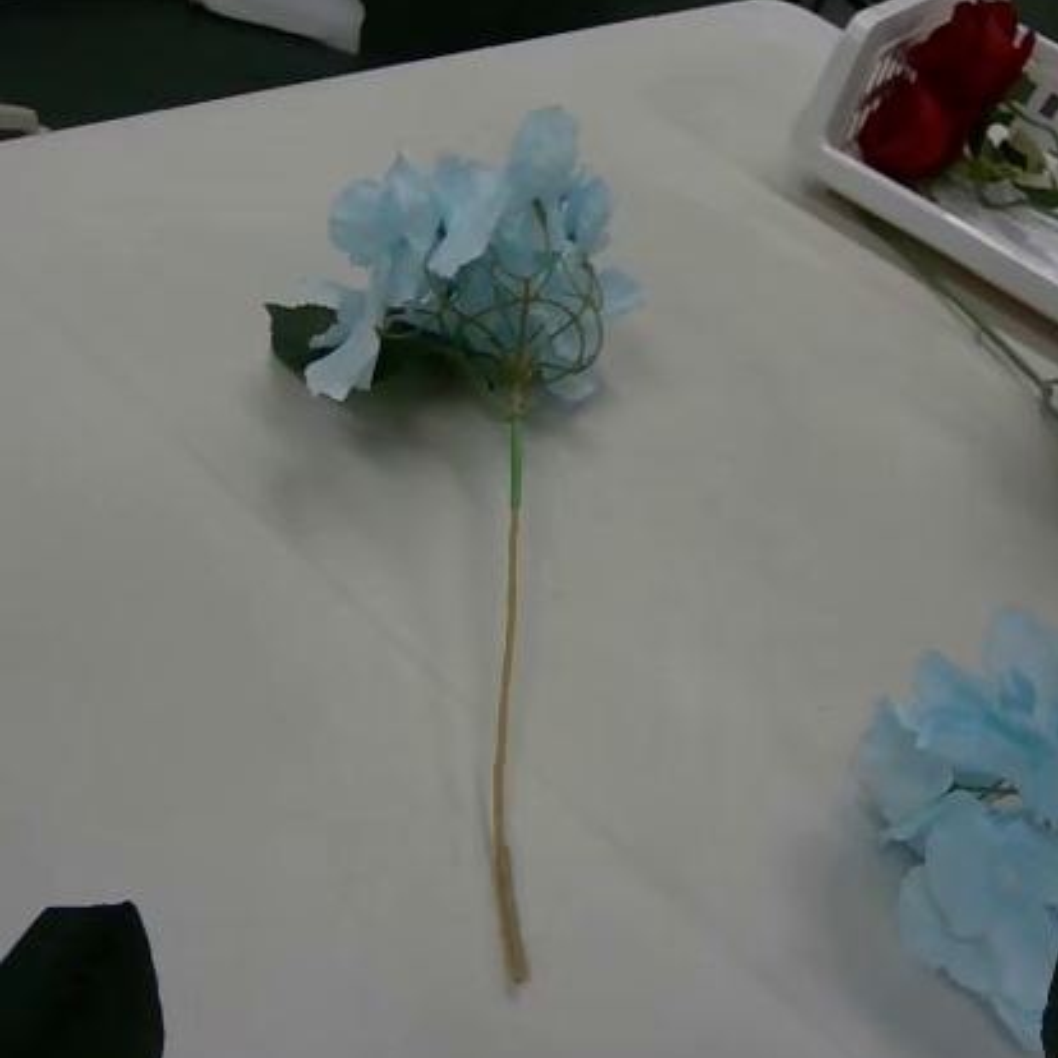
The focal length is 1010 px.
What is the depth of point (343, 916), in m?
0.279
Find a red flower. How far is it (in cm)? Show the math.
Position in the image: (977, 60)
Edge pixels: (945, 24), (1011, 89)
Apparent size = √((1011 − 945)² + (89 − 24)²) = 93 px
Physical size ≈ 6.9 cm
Distance from the camera = focal length × physical size ÷ apparent size = 1010 × 6.9 ÷ 93 = 74.9 cm
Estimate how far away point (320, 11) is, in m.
2.200
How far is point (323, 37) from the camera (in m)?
2.227
